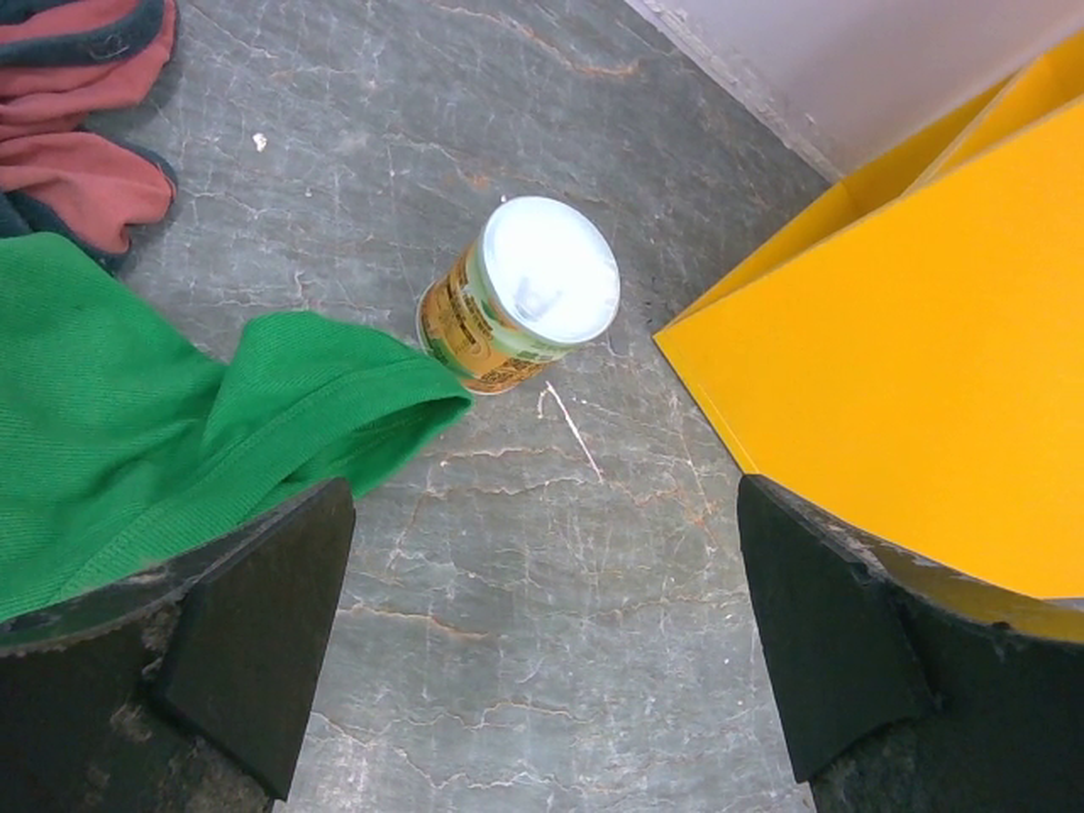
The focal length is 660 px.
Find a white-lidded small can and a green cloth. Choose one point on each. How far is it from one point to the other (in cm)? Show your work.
White-lidded small can: pixel (532, 288), depth ≈ 30.3 cm
Green cloth: pixel (144, 447), depth ≈ 24.9 cm
Offset across the image ≈ 16.2 cm
Depth offset = 30.3 - 24.9 = 5.4 cm
Total distance = sqrt(offset across the image^2 + depth offset^2) = sqrt(16.2^2 + 5.4^2) = 17.1 cm
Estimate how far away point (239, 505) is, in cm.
24.2
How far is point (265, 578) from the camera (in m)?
0.105
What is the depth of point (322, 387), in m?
0.273
